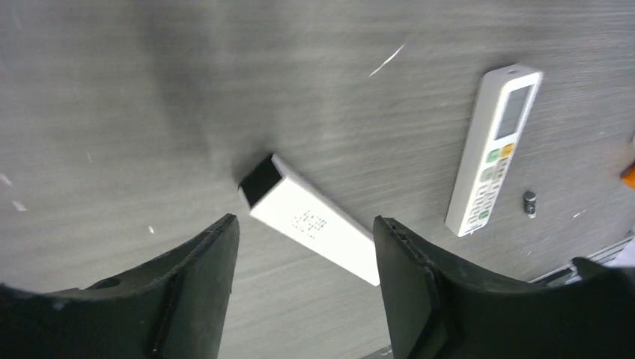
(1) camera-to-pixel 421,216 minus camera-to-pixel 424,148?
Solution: The gap is 0.049 meters.
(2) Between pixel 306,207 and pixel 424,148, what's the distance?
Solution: My estimate is 0.106 meters.
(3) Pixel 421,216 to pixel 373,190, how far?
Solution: approx 0.073 meters
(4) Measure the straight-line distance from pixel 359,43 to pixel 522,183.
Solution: They're about 0.262 meters apart.
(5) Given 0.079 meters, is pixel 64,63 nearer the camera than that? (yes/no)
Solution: No.
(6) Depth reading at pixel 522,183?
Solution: It's 0.332 meters away.
